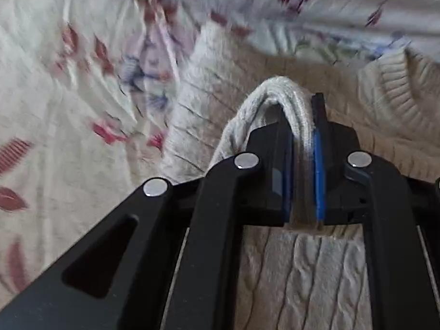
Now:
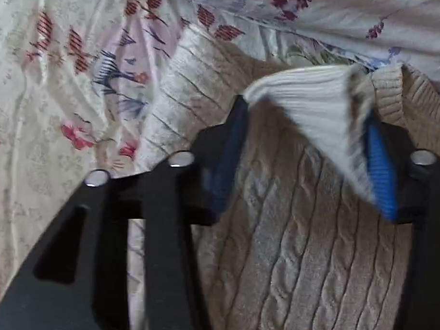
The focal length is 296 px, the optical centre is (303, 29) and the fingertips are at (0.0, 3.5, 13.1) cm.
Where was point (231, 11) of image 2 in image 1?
[241, 12]
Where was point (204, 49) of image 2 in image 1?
[220, 40]
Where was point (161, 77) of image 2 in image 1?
[183, 72]
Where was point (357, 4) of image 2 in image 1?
out of view
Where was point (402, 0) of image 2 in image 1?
out of view
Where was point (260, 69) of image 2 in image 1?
[273, 61]
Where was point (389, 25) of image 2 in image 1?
[387, 10]
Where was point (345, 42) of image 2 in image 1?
[349, 32]
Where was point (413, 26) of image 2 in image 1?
[410, 10]
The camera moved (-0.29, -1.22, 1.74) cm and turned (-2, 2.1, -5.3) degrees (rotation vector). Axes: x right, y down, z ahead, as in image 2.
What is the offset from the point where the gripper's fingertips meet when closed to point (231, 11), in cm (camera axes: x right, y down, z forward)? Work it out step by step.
In image 1: (241, 12)
Lens distortion: small
Corrected for the turn = (241, 12) rotated by (2, -2.1, 5.3) degrees = (232, -5)
Parallax in y = -5 - 11 = -16 px
Pixels from centre = -5 - 29 = -34 px
Depth = (focal length × move down - pixels from centre × move ahead) / parallax = (296 × (-1.22) - (-34) × 1.74) / (-16) = (-361.12 - (-59.16)) / (-16) = -301.96 / (-16) = 18.9 cm
Right of the camera = (x - centre x) × depth / focal length = (231 - 303) × 18.9 / 296 = -4.6 cm
Down from the camera = (y - centre y) × depth / focal length = (11 - 29) × 18.9 / 296 = -1.1 cm
From the fingertips = (right, down, depth) - fingertips = (-4.6, -1.1, 18.9) - (0.0, 3.5, 13.1) = (-4.6, -4.6, 5.8) cm
Would closing now pinch that exact spot? no
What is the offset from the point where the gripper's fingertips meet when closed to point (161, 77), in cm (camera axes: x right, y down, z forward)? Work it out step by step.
In image 1: (183, 72)
Lens distortion: significant, but it mostly cancels in the depth
Corrected for the turn = (183, 72) rotated by (2, -2.1, 5.3) degrees = (168, 50)
Parallax in y = 50 - 77 = -27 px
Pixels from centre = 50 - 29 = 21 px
Depth = (focal length × move down - pixels from centre × move ahead) / parallax = (296 × (-1.22) - 21 × 1.74) / (-27) = (-361.12 - 36.54) / (-27) = -397.66 / (-27) = 14.7 cm
Right of the camera ≈ -7.7 cm
Down from the camera ≈ 2.6 cm
From the fingertips = (right, down, depth) - fingertips = (-7.7, 2.6, 14.7) - (0.0, 3.5, 13.1) = (-7.7, -0.9, 1.6) cm
Would closing now pinch that exact spot? no
